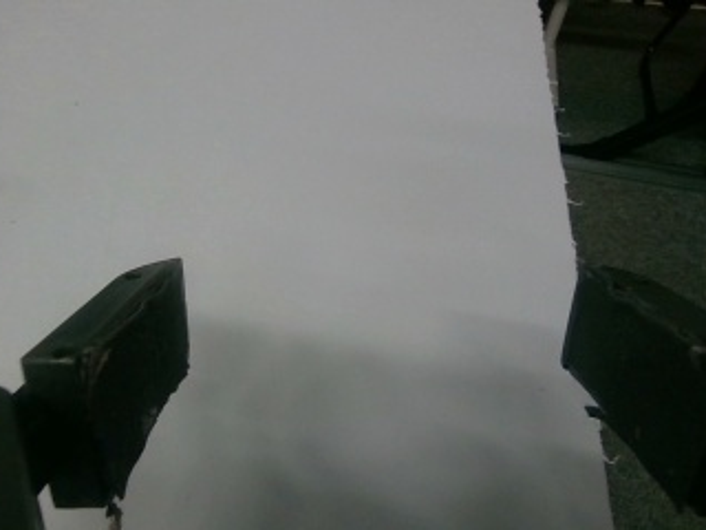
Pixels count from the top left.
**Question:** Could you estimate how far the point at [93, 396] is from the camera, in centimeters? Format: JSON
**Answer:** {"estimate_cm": 6.1}

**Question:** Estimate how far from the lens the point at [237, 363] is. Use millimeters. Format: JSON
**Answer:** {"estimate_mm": 132}

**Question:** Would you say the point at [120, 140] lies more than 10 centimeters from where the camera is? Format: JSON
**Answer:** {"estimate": true}

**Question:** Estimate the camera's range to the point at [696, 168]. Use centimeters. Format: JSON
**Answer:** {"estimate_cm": 118.4}

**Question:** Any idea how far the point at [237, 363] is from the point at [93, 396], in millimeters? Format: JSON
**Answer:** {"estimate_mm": 72}

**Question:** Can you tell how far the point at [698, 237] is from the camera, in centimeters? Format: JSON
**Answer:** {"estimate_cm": 104.2}

